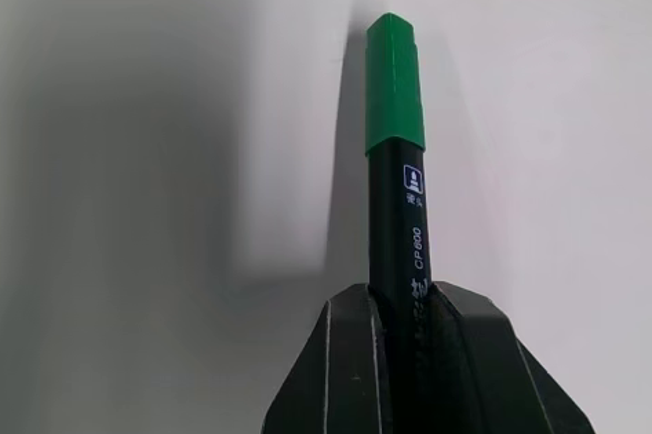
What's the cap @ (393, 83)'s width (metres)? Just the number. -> 0.011
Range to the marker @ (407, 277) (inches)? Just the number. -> 3.6
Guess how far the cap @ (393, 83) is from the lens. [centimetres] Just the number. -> 10.7
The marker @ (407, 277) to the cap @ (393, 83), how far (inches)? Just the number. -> 1.6
